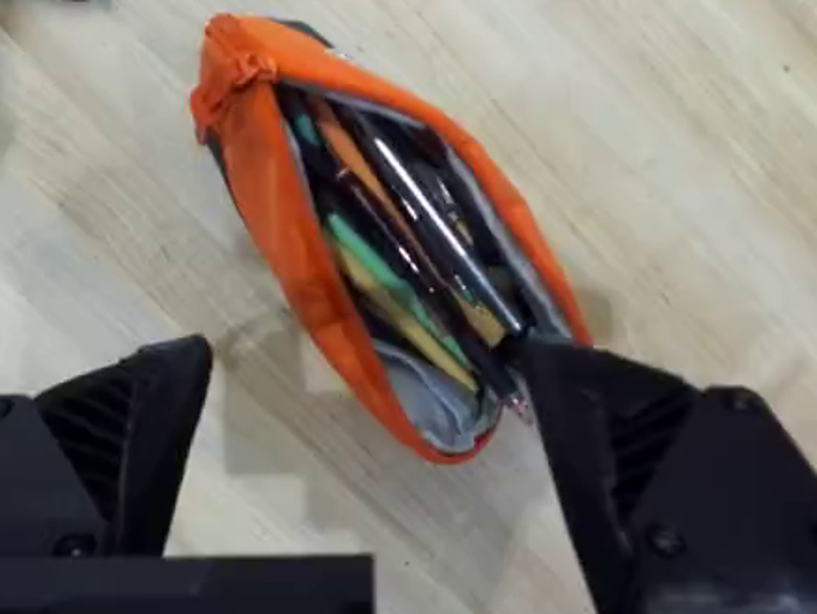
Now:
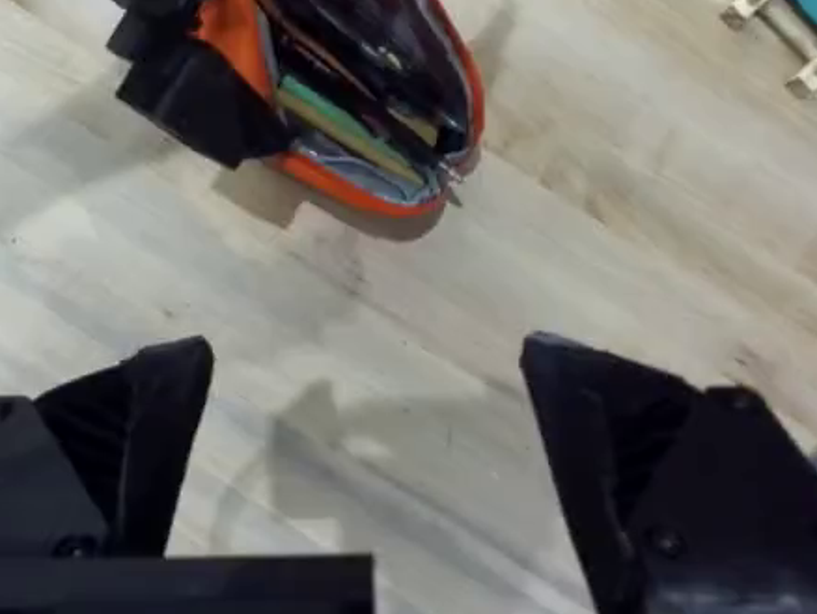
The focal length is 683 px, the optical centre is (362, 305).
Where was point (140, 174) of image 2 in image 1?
[122, 287]
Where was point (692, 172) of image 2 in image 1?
[810, 421]
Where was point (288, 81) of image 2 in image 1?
[333, 221]
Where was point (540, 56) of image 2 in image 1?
[659, 233]
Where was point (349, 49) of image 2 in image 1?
[413, 201]
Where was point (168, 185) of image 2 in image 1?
[154, 308]
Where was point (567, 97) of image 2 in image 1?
[681, 294]
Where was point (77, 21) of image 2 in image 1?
[75, 65]
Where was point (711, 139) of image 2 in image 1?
out of view
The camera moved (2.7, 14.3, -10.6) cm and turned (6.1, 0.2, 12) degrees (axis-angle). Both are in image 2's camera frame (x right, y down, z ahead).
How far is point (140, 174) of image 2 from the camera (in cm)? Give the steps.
Same point in image 1: (122, 287)
Lens distortion: small
With the camera's turn undone = (122, 287) rotated by (-6.1, -0.2, -12) degrees = (127, 410)
Shift in y = 410 - 174 = 236 px
Pixels from centre = 410 - 305 = 105 px
Depth = (focal length * move down - pixels from centre * move ahead) / shift = (683 * 14.3 - 105 * (-10.6)) / 236 = (9766.9 - (-1113)) / 236 = 10879.9 / 236 = 46.1 cm
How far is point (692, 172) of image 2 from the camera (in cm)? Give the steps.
Same point in image 1: (810, 421)
Lens distortion: small
With the camera's turn undone = (810, 421) rotated by (-6.1, -0.2, -12) degrees = (836, 399)
Shift in y = 399 - 172 = 227 px
Pixels from centre = 399 - 305 = 94 px
Depth = (focal length * move down - pixels from centre * move ahead) / shift = (683 * 14.3 - 94 * (-10.6)) / 227 = (9766.9 - (-996.4)) / 227 = 10763.3 / 227 = 47.4 cm
